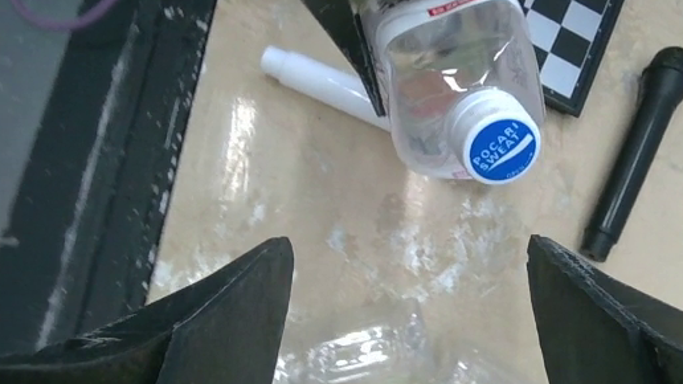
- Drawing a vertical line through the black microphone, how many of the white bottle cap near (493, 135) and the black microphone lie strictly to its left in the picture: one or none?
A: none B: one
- B
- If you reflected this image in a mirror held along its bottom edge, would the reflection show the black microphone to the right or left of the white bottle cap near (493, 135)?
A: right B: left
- A
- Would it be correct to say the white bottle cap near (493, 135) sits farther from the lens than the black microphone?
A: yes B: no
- B
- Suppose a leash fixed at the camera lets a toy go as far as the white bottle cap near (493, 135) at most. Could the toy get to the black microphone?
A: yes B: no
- B
